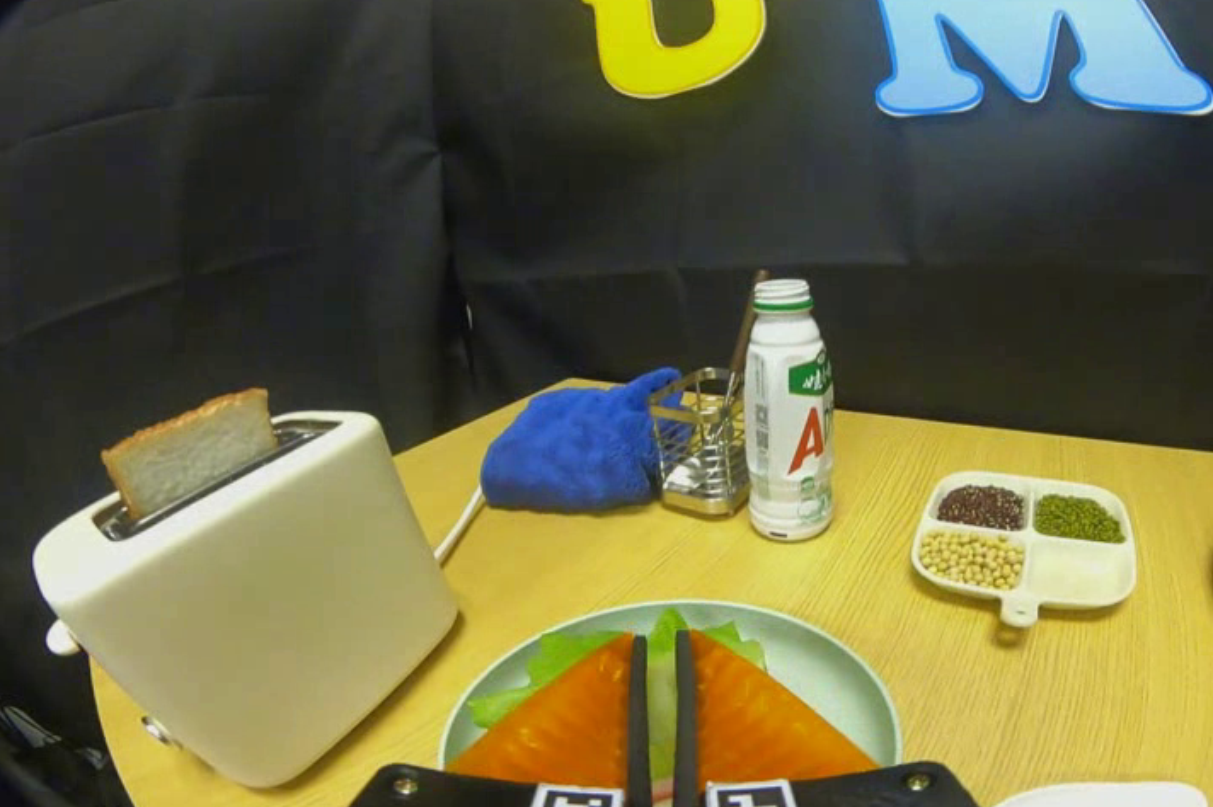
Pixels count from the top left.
Input: Mirror this picture across its vertical midline: is the white toaster now left or right of centre?
Output: right
Input: Which of the image's two halves, right or left, should you print if you want the white toaster in the print?
Output: left
Input: If depth is the z coordinate along the optical axis, pointing away from the lens, is the depth of the white bottle located at column 791, row 368 higher than that of the white toaster?
Output: yes
